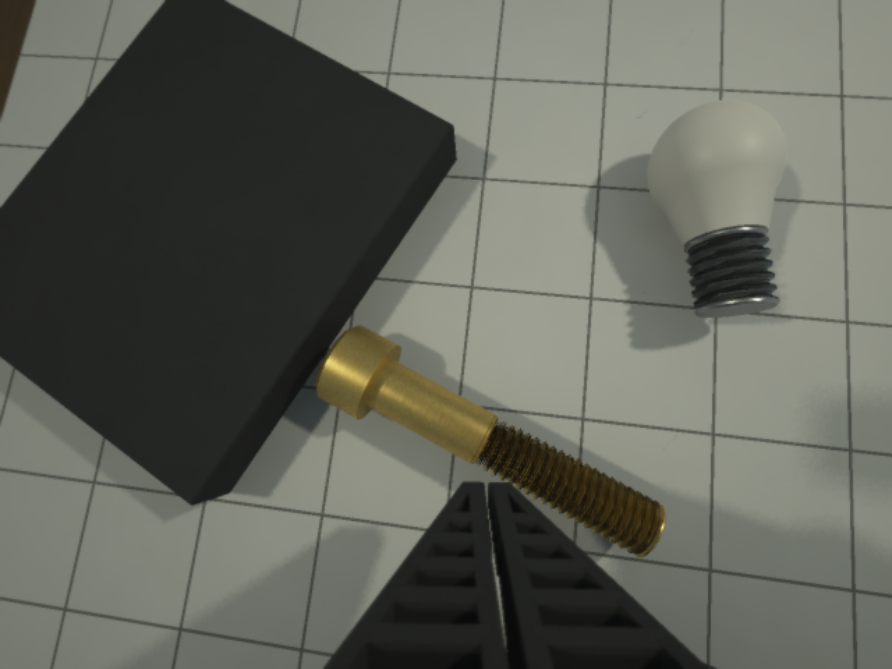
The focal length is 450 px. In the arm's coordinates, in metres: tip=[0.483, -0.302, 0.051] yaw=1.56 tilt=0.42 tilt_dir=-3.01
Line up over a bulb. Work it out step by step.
Bulb: at (722, 201)
Where the gripper would land: (484, 468)
Offset right in the picture ≈ 0.078 m
Offset up in the picture ≈ 0.091 m
Picture right, in the arm's axes = (cos(yaw), sin(yaw)) = (cos(1.56), sin(1.56)) = (0.011, 1.000)
Picture up, in the arm's axes = (-sin(yaw), cos(yaw)) = (-1.000, 0.011)
Move = offset right × picture right + offset up × picture up = 0.078 × (0.011, 1.000) + 0.091 × (-1.000, 0.011) = (-0.090, 0.079) m
Target = tip + move = (0.483, -0.302) + (-0.090, 0.079) = (0.393, -0.223) m
Distance to move = √((-0.090)² + 0.079²) = 0.120 m
Lined up already (within 0.02 m)? 0.120 ≥ 0.02, so no
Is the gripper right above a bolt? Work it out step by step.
Bolt: at (475, 432)
Where the gripper would land: (484, 468)
Offset right in the picture ≈ -0.003 m
Offset up in the picture ≈ 0.015 m
Picture right, in the arm's axes = (cos(yaw), sin(yaw)) = (cos(1.56), sin(1.56)) = (0.011, 1.000)
Picture up, in the arm's axes = (-sin(yaw), cos(yaw)) = (-1.000, 0.011)
Move = offset right × picture right + offset up × picture up = -0.003 × (0.011, 1.000) + 0.015 × (-1.000, 0.011) = (-0.015, -0.003) m
Target = tip + move = (0.483, -0.302) + (-0.015, -0.003) = (0.468, -0.305) m
Distance to move = √((-0.015)² + (-0.003)²) = 0.015 m
Lined up (within 0.02 m)? 0.015 < 0.02, so yes
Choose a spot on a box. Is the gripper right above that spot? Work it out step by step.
Box: at (206, 237)
Where the gripper would land: (484, 468)
Offset right in the picture ≈ -0.105 m
Offset up in the picture ≈ 0.085 m
Picture right, in the arm's axes = (cos(yaw), sin(yaw)) = (cos(1.56), sin(1.56)) = (0.011, 1.000)
Picture up, in the arm's axes = (-sin(yaw), cos(yaw)) = (-1.000, 0.011)
Move = offset right × picture right + offset up × picture up = -0.105 × (0.011, 1.000) + 0.085 × (-1.000, 0.011) = (-0.086, -0.104) m
Target = tip + move = (0.483, -0.302) + (-0.086, -0.104) = (0.397, -0.406) m
Distance to move = √((-0.086)² + (-0.104)²) = 0.135 m
Lined up (within 0.02 m)? 0.135 ≥ 0.02, so no
